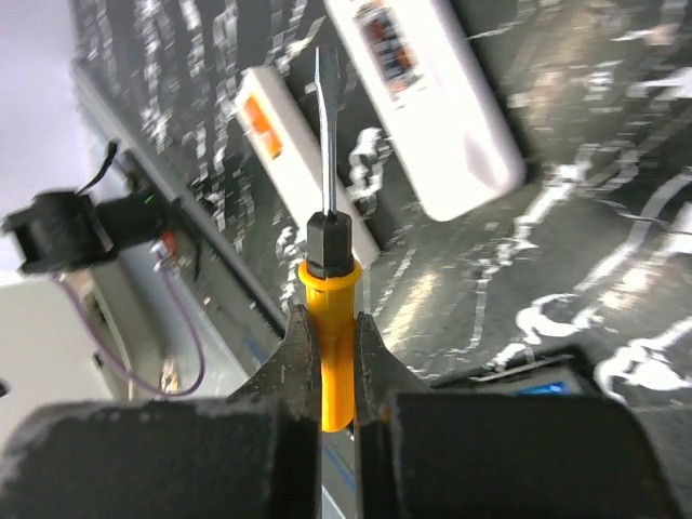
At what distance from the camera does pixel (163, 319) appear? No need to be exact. Its depth is about 0.71 meters.
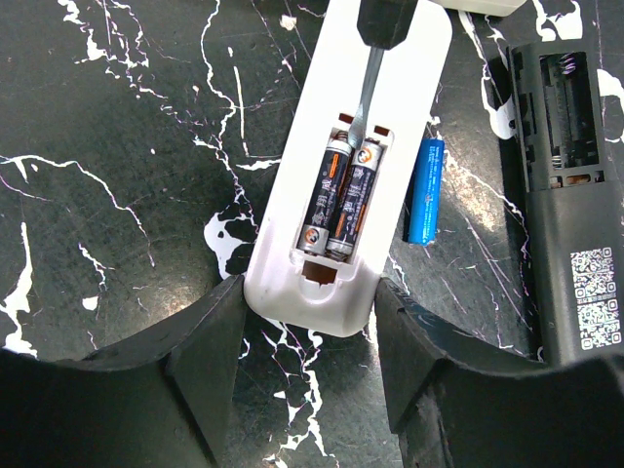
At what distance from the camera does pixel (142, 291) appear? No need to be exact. Its depth is about 0.15 meters.
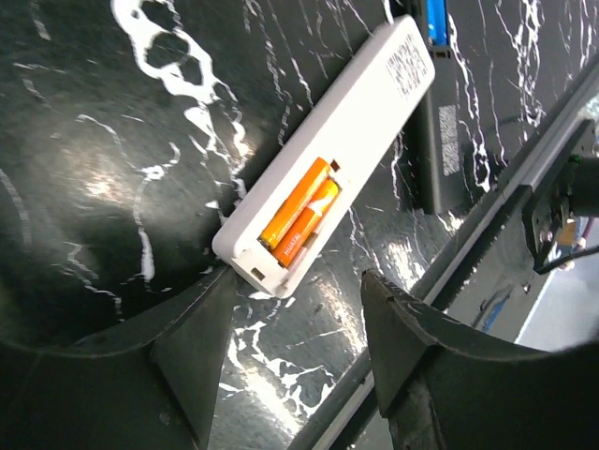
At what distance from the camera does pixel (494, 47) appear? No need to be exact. Its depth is about 0.28 meters.
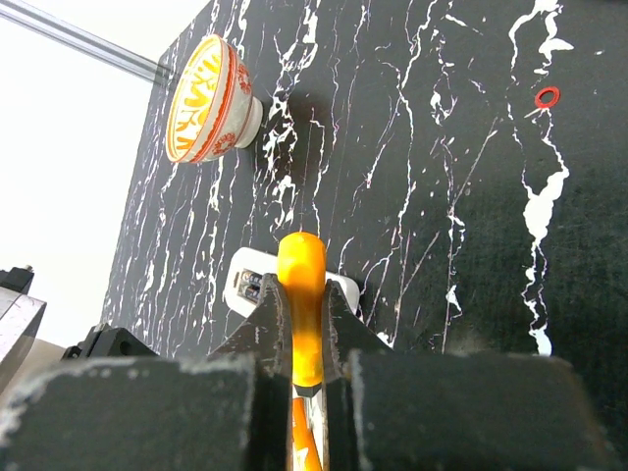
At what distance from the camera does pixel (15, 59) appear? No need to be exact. Its depth is about 0.64 meters.
